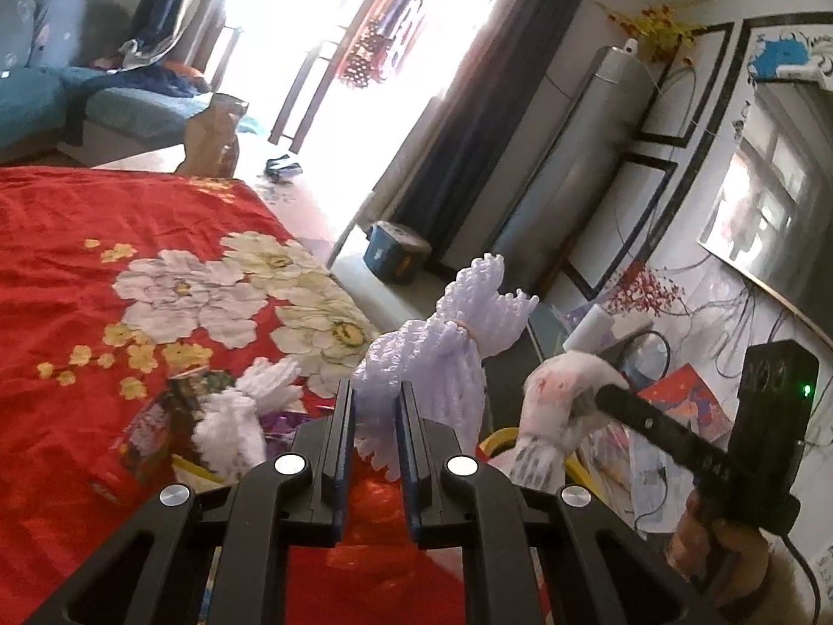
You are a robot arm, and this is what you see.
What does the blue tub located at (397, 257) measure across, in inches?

It measures about 13.5 inches.

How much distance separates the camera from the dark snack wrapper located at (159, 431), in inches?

It's roughly 8.0 inches from the lens.

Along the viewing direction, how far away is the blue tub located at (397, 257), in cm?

194.0 centimetres from the camera.

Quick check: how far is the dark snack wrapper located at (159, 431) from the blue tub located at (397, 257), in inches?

It comes to 70.2 inches.

